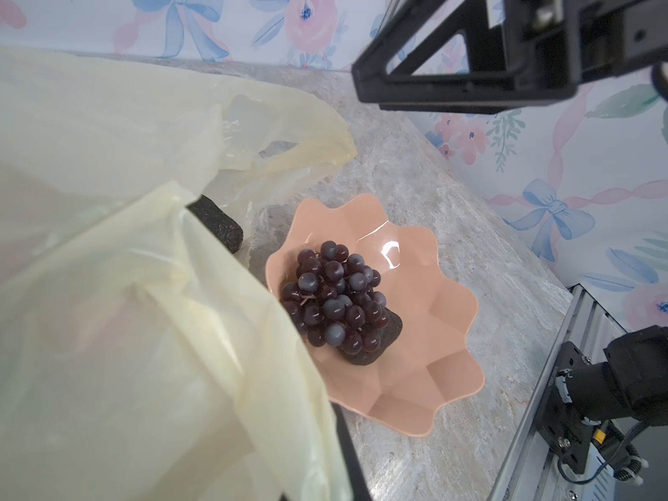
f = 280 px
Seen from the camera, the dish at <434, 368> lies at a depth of 312 mm.
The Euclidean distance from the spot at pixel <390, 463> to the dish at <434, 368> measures 100 mm.
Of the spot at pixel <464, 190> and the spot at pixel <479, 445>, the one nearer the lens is the spot at pixel <479, 445>.
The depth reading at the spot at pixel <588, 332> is 534 mm.
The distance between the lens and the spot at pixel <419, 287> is 381 mm.
